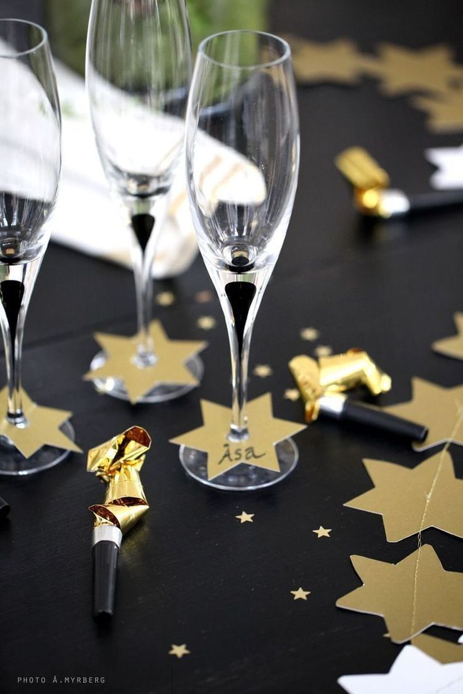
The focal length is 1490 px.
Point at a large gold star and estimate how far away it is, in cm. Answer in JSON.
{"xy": [240, 449], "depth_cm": 85.8}
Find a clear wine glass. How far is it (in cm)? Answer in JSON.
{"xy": [242, 201], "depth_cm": 78.8}
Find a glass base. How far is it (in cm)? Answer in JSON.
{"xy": [241, 471], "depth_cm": 84.7}
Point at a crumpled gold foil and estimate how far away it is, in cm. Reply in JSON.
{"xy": [120, 478], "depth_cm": 81.1}
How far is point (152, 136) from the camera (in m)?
0.87
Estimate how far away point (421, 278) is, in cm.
103.1
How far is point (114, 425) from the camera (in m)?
0.88
